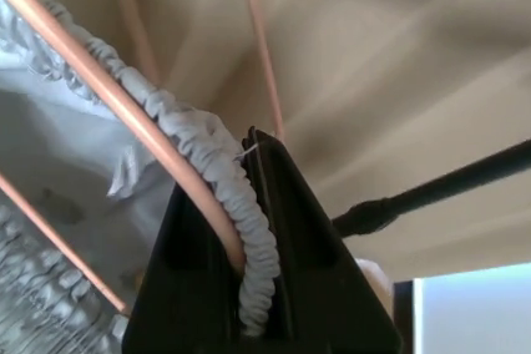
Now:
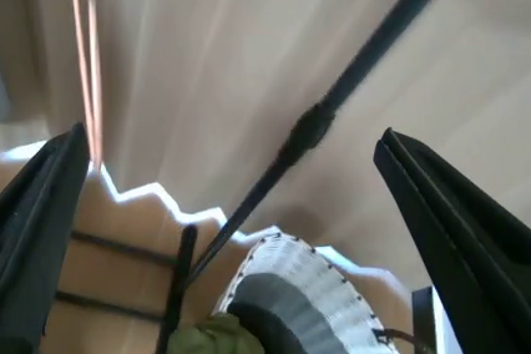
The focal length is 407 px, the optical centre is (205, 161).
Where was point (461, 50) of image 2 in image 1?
[489, 114]
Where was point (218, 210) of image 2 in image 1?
hidden
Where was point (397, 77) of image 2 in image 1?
[419, 129]
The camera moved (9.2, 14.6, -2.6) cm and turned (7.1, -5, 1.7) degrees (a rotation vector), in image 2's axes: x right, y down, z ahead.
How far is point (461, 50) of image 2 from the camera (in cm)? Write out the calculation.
Match in image 1: (489, 114)
Lens distortion: small
Corrected for the turn = (489, 114) rotated by (-7.1, 5, -1.7) degrees = (542, 154)
Disparity in y = 154 - 50 = 104 px
Pixels from centre = 154 - 161 = -7 px
Depth = (focal length * move down - pixels from centre * move ahead) / disparity = (407 * 14.6 - (-7) * (-2.6)) / 104 = (5942.2 - 18.2) / 104 = 5924 / 104 = 57.0 cm
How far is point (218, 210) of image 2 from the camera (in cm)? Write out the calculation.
Match in image 1: hidden, so can't triangulate
Depth ~ 112.5 cm
